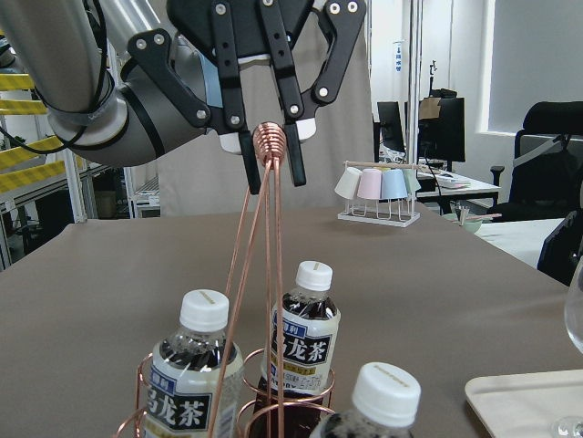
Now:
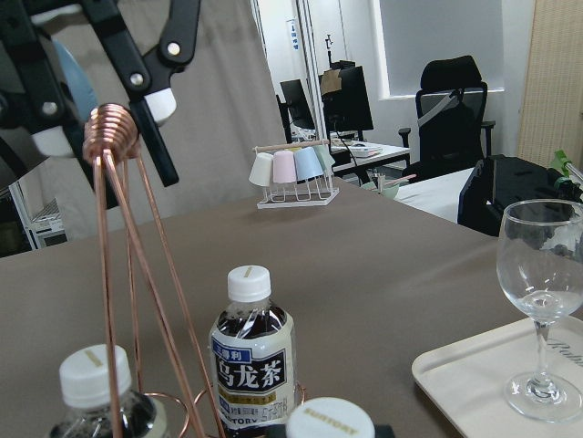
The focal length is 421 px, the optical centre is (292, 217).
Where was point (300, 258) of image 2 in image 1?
[372, 271]
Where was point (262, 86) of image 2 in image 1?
[361, 104]
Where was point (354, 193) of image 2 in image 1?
[435, 221]
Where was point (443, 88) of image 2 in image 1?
[547, 132]
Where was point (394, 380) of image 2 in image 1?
[446, 394]
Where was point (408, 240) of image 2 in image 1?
[482, 275]
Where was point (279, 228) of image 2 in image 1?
[355, 240]
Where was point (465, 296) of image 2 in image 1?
[530, 336]
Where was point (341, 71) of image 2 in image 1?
[441, 100]
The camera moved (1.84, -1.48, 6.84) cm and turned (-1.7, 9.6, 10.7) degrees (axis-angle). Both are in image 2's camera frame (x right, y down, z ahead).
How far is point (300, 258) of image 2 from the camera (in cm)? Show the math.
In image 1: (372, 271)
Lens distortion: small
With the camera's turn undone = (372, 271) rotated by (1.7, -9.6, -10.7) degrees = (308, 249)
Disparity in y = 249 - 258 = -9 px, too small to triangulate
Depth: about 86.2 cm
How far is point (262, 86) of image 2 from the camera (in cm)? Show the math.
In image 1: (361, 104)
Lens distortion: small
With the camera's turn undone = (361, 104) rotated by (1.7, -9.6, -10.7) degrees = (267, 87)
Disparity in x = 267 - 262 = 5 px, too small to triangulate
Depth: about 192.8 cm
